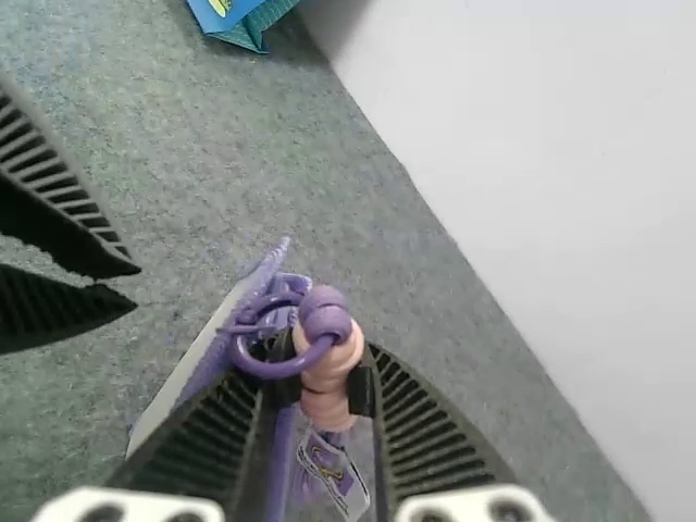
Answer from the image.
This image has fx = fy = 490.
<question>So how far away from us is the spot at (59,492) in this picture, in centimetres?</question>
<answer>approx. 26.6 centimetres</answer>
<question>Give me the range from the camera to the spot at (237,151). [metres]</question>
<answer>approx. 0.453 metres</answer>
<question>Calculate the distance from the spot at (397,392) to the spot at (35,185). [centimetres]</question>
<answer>approx. 9.4 centimetres</answer>
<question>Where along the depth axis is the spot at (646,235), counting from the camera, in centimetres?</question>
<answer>approx. 40.8 centimetres</answer>
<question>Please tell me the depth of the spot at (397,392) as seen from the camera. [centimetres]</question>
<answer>approx. 10.3 centimetres</answer>
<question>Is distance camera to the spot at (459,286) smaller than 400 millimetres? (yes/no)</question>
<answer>no</answer>
